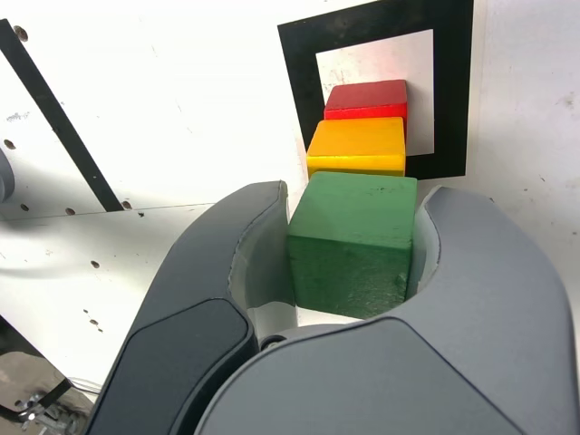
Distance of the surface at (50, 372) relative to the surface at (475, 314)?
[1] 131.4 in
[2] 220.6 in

[1] 131.4 in

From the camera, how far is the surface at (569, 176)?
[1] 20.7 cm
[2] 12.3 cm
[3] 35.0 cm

[1] 20.7 cm

